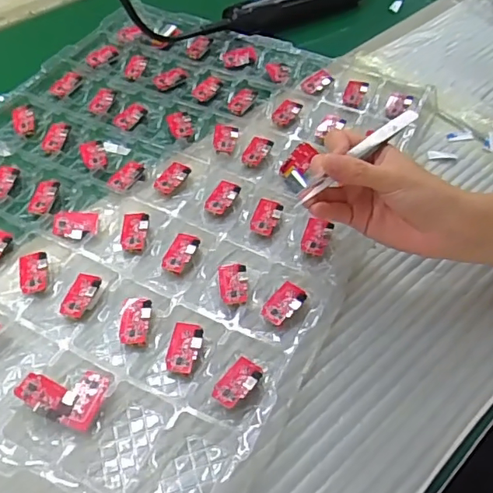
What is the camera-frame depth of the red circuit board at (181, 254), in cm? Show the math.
Edge pixels: (191, 234), (169, 272)
True span across the line of sight ≈ 3.4 cm
Span in pixels = sqrt((191 - 169)^2 + (272 - 234)^2) = 44 px
Focal length ≈ 530 px
Distance = focal length * true span / span in pixels = 530 * 3.4 / 44 = 41.0 cm
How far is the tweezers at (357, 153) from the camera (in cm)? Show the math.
Edge pixels: (297, 204), (415, 111)
True span across the line of sight ≈ 10.8 cm
Span in pixels = sqrt((415 - 297)^2 + (204 - 111)^2) = 150 px
Distance = focal length * true span / span in pixels = 530 * 10.8 / 150 = 38.2 cm
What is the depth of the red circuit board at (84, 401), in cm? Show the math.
Edge pixels: (96, 371), (71, 429)
True span across the line of sight ≈ 4.0 cm
Span in pixels = sqrt((96 - 71)^2 + (429 - 371)^2) = 63 px
Distance = focal length * true span / span in pixels = 530 * 4.0 / 63 = 33.7 cm
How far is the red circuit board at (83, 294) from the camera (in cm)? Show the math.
Edge pixels: (93, 275), (68, 318)
True span across the line of sight ≈ 3.6 cm
Span in pixels = sqrt((93 - 68)^2 + (318 - 275)^2) = 50 px
Distance = focal length * true span / span in pixels = 530 * 3.6 / 50 = 38.2 cm
